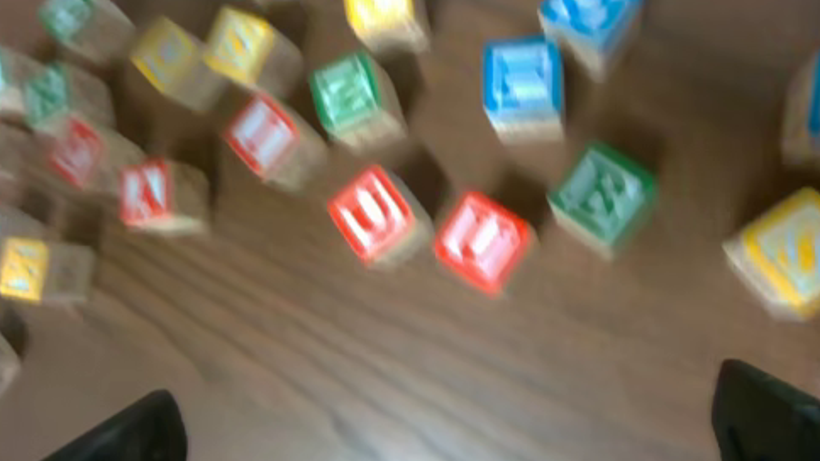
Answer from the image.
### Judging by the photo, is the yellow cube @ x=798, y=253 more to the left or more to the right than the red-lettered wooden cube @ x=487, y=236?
right

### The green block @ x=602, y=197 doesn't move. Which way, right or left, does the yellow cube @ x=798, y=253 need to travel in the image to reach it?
left

